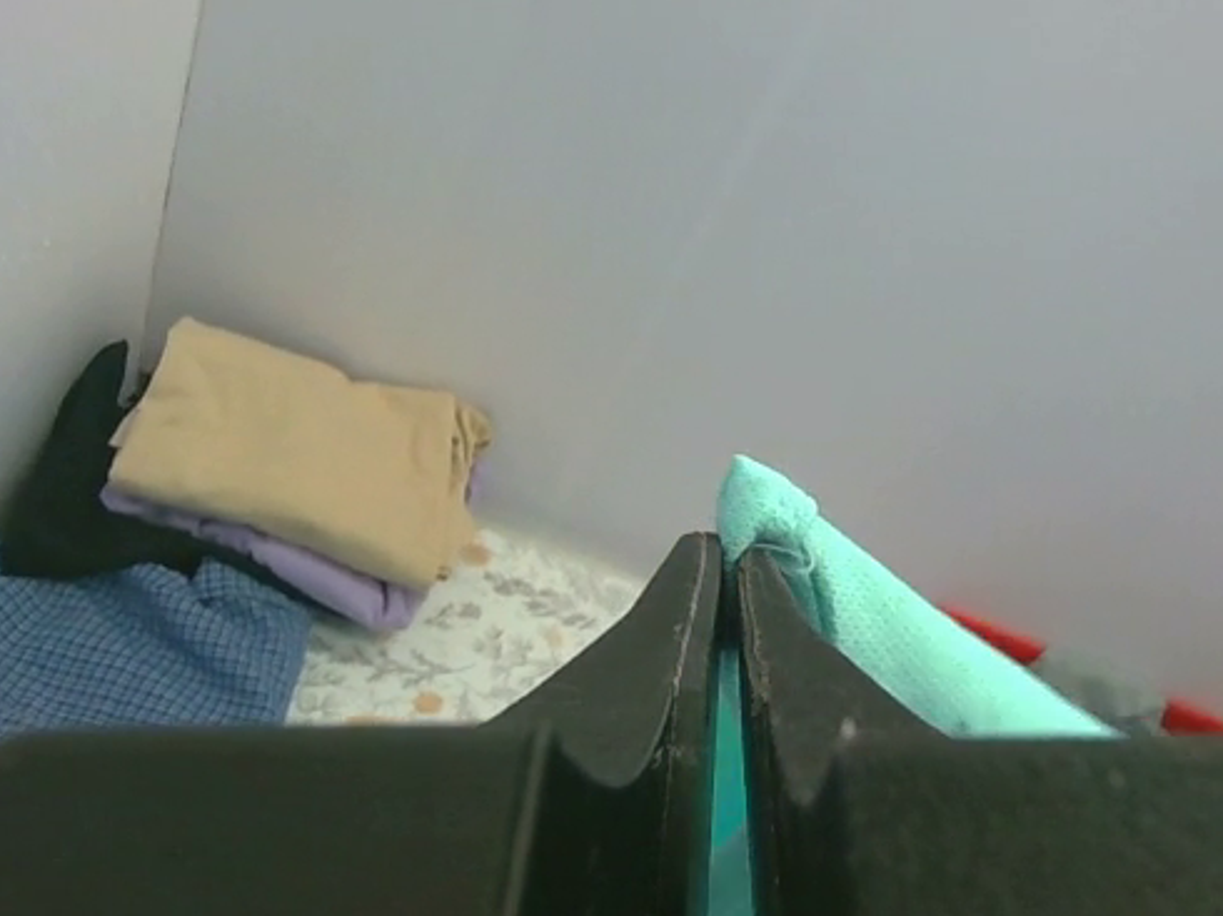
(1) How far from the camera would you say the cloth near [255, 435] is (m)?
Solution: about 0.700 m
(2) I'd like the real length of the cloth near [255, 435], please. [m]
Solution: about 0.239 m
